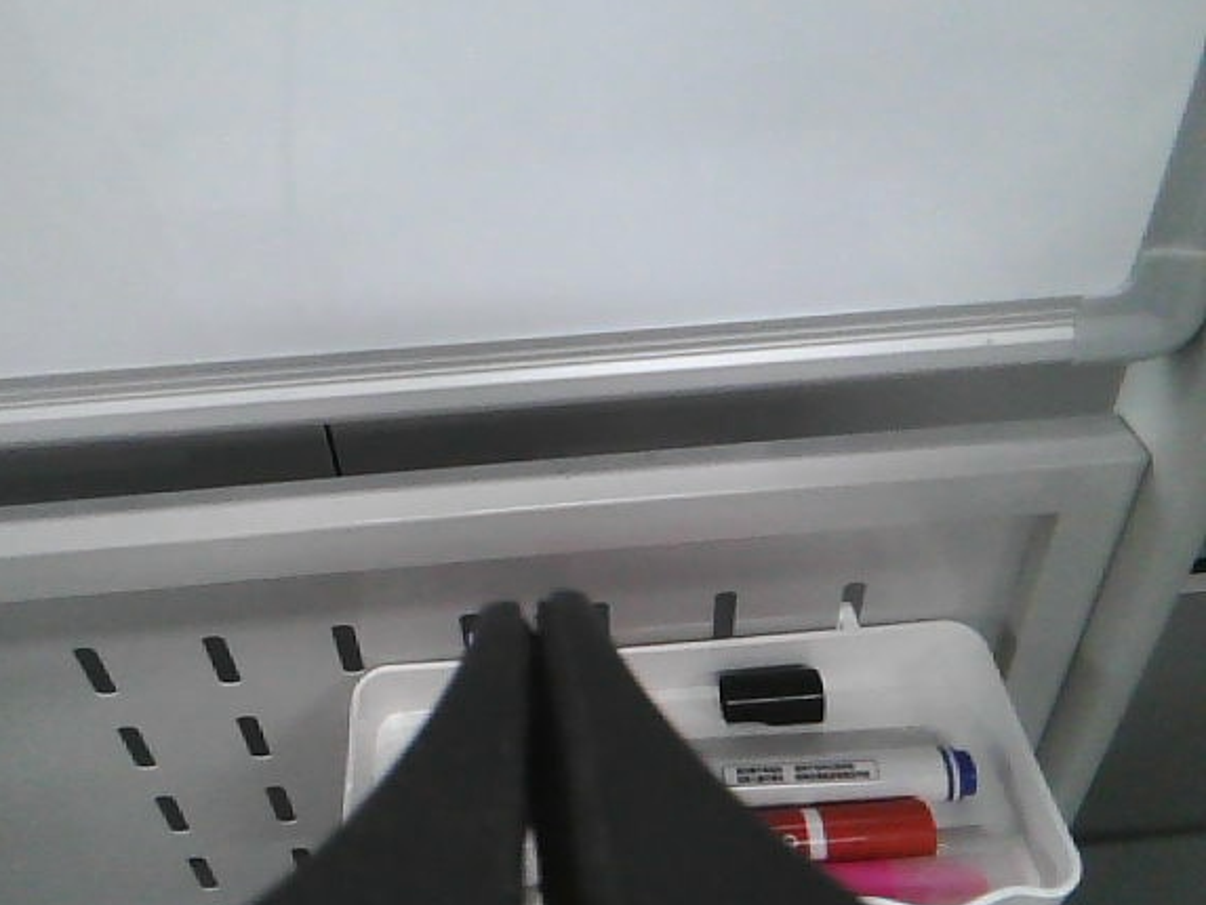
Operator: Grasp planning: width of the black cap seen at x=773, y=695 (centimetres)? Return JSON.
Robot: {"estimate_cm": 1.9}
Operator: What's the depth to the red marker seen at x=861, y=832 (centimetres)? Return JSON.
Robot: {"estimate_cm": 31.3}
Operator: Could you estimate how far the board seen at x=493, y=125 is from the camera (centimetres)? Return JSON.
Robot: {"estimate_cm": 24.6}
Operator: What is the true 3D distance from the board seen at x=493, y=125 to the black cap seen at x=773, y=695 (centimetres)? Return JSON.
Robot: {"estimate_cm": 20.3}
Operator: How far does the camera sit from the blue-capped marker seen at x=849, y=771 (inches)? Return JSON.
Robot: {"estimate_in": 12.7}
